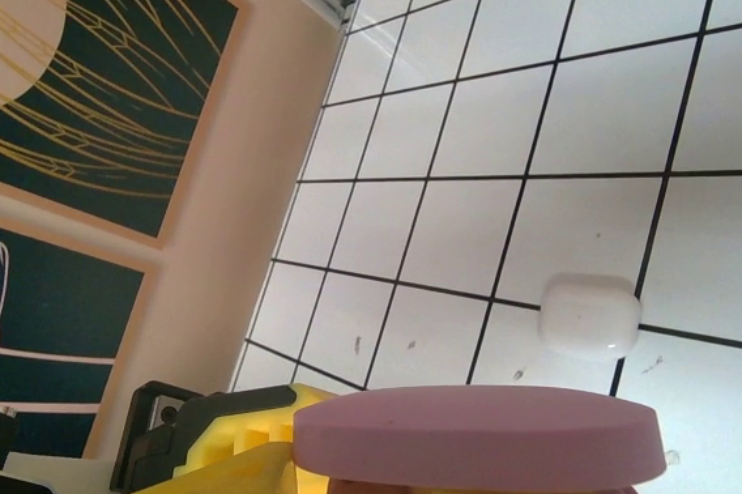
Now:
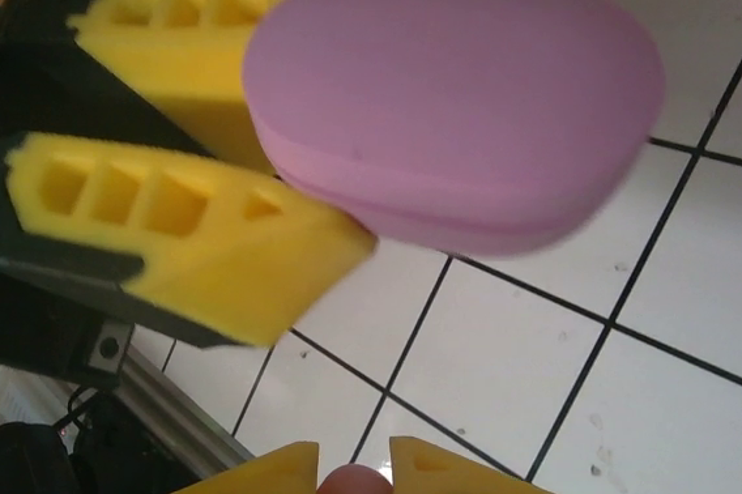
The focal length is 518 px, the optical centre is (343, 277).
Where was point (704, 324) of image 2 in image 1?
out of view
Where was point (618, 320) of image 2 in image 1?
out of view
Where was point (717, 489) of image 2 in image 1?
out of view
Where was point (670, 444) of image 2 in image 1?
out of view
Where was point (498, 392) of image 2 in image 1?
out of view
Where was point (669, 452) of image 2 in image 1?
out of view
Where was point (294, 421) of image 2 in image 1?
out of view
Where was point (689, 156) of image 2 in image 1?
out of view
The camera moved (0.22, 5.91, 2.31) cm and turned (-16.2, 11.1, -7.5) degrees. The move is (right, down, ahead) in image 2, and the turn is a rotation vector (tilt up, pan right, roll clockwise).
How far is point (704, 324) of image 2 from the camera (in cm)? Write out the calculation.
In image 1: out of view, so can't triangulate
Depth ≈ 25.4 cm
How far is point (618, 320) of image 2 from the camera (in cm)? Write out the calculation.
In image 1: out of view, so can't triangulate
Depth ≈ 27.4 cm
